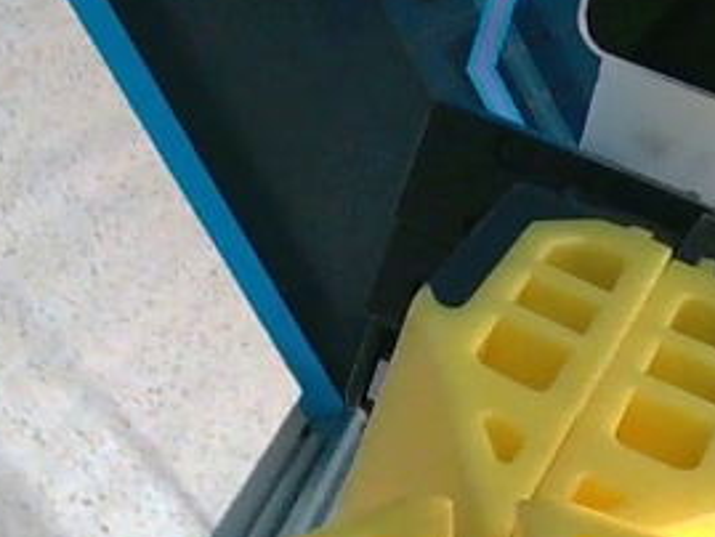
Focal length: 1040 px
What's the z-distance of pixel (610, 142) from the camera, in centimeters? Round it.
About 18cm.

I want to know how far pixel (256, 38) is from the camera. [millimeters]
About 728mm.

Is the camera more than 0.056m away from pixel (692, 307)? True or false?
True.

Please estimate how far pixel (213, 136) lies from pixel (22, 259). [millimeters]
About 238mm.

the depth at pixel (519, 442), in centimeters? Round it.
About 12cm.

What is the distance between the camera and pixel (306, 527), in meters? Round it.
About 0.68m.

